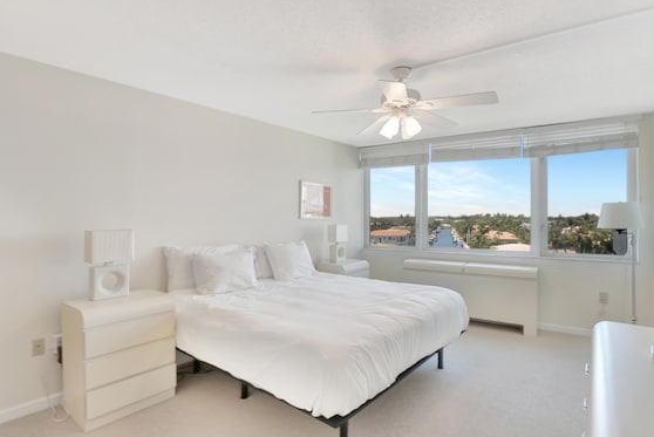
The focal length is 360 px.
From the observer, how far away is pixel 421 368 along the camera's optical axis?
10.6ft

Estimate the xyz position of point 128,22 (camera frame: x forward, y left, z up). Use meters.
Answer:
(2.04, 1.11, 1.10)

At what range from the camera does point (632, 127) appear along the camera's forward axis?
381cm

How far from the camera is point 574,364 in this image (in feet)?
10.8

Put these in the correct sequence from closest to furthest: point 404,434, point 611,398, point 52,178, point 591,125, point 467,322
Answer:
point 611,398, point 404,434, point 52,178, point 467,322, point 591,125

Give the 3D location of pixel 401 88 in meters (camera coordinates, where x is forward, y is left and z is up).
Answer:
(2.41, -0.50, 0.88)

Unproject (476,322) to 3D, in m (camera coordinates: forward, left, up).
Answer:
(4.65, -1.93, -1.34)

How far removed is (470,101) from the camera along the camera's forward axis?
245 centimetres

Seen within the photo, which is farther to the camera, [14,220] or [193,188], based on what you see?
[193,188]

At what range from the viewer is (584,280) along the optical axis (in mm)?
4086

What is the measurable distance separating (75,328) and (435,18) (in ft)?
9.50

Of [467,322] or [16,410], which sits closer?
[16,410]

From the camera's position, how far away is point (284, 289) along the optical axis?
341 cm

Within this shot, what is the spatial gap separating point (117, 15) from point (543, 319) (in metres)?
4.99

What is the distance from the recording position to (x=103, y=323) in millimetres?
2407

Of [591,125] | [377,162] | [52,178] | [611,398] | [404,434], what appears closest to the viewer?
[611,398]

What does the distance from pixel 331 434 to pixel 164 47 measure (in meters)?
2.67

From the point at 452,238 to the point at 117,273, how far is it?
163 inches

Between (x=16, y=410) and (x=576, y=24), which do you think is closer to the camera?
(x=576, y=24)

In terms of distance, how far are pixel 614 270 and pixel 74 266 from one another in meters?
5.22

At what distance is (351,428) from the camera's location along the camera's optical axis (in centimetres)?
236

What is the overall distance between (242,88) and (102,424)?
104 inches

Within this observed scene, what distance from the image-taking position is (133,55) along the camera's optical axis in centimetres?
248
